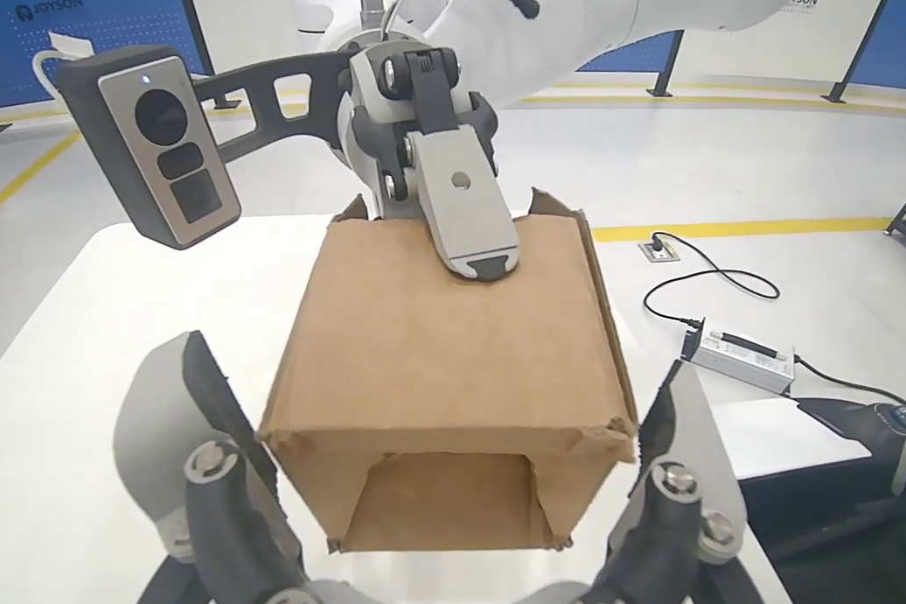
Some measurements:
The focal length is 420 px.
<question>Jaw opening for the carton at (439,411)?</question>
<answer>Somewhere near 83 mm.</answer>
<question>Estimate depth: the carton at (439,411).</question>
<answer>The depth is 92 mm.</answer>
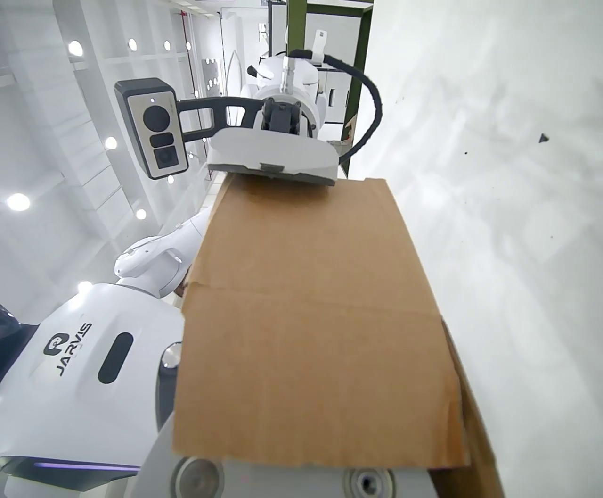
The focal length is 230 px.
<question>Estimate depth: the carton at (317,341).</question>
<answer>The depth is 59 mm.</answer>
